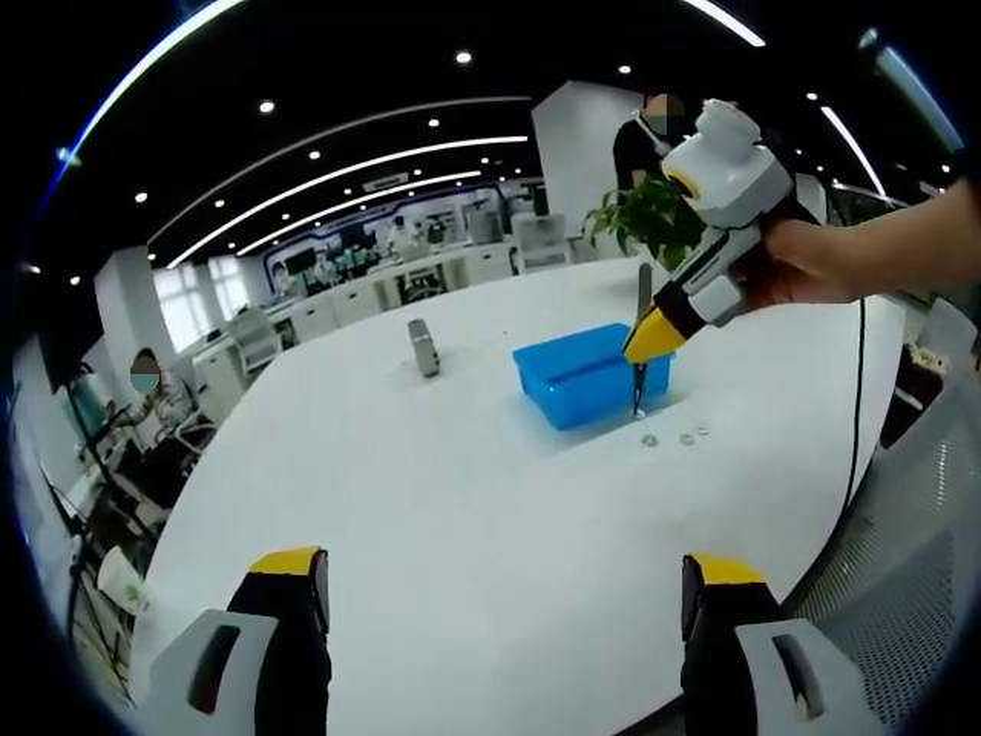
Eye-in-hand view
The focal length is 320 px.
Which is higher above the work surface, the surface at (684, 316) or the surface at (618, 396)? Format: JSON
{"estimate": "surface at (684, 316)"}
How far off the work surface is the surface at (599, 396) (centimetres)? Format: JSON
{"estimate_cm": 2.8}
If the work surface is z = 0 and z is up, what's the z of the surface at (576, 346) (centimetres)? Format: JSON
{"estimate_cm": 3.6}
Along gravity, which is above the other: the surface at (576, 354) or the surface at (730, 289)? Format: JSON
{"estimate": "surface at (730, 289)"}
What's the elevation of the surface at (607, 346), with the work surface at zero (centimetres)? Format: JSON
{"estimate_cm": 2.4}
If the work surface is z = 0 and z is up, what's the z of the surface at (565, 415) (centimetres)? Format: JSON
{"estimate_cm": 1.9}
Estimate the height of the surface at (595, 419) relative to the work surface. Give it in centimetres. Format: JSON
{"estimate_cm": 0.0}
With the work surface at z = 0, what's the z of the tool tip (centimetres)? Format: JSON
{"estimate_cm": 10.3}
